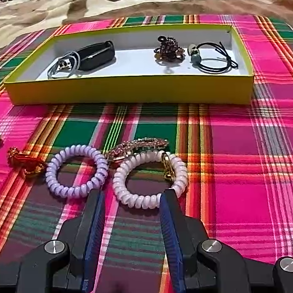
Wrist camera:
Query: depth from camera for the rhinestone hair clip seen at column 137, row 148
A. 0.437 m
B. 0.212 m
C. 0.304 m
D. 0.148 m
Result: B
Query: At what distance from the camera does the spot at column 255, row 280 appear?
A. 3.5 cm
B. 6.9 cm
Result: B
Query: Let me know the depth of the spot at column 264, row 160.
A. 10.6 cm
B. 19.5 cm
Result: B
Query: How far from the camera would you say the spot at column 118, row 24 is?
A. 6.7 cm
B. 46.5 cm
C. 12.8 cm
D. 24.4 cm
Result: B
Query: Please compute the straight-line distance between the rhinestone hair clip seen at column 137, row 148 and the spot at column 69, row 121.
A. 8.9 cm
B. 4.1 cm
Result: A
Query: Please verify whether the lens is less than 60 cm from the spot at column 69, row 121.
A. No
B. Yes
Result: B
